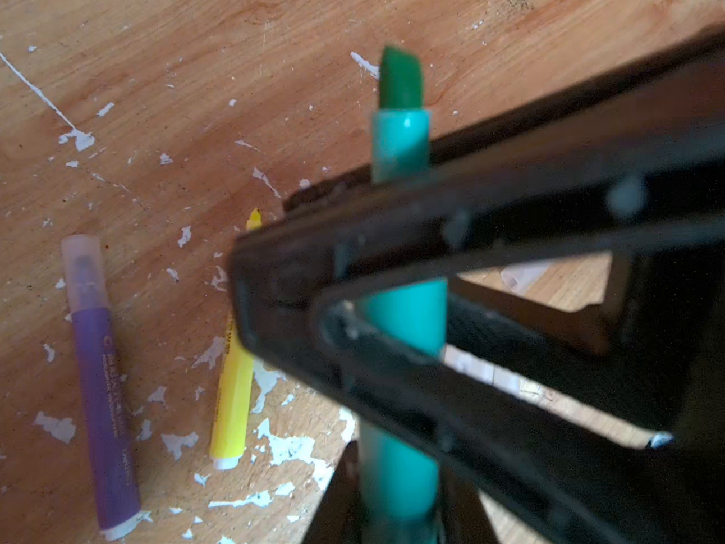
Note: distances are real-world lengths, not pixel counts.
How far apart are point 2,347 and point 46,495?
6.9 centimetres

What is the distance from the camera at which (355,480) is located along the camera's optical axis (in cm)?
8.5

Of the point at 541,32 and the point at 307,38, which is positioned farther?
the point at 541,32

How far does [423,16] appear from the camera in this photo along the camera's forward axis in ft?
0.854

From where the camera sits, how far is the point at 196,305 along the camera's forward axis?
0.709ft

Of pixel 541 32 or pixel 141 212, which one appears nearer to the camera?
pixel 141 212

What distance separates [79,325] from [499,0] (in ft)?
1.097

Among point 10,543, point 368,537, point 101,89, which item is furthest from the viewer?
point 101,89

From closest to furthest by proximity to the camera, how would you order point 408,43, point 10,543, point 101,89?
point 10,543, point 101,89, point 408,43

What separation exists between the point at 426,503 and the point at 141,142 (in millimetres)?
232

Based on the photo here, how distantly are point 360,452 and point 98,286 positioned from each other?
0.184m

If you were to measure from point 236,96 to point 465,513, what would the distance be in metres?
0.237

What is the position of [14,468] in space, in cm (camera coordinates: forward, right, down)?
(19.7, -16.0, 8.4)

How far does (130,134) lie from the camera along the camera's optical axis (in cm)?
22.5

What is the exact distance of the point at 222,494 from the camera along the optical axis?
20.5cm

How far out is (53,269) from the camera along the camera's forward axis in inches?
8.31

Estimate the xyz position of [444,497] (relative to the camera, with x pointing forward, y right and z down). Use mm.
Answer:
(84, 18, 45)

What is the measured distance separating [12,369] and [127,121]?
0.132 metres

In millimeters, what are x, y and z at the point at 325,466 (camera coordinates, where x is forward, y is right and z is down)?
(211, -18, 96)

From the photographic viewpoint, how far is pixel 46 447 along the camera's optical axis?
20.0cm

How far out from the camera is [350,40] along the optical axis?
0.250m

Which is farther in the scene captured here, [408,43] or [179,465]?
[408,43]

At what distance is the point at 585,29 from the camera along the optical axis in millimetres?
277
